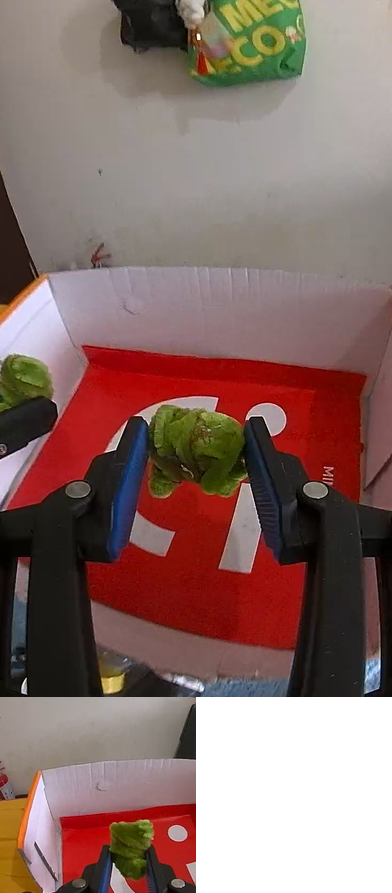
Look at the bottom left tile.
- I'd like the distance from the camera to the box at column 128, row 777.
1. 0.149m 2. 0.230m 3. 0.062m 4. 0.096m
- 2
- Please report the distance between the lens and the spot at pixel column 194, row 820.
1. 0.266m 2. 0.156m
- 1
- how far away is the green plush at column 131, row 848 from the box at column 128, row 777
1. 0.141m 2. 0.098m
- 1
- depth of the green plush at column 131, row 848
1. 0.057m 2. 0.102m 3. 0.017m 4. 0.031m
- 2
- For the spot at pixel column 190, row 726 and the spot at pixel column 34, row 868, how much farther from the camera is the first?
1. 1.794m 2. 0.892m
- 2
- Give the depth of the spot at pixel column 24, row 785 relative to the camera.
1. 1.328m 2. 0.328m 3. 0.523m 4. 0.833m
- 1
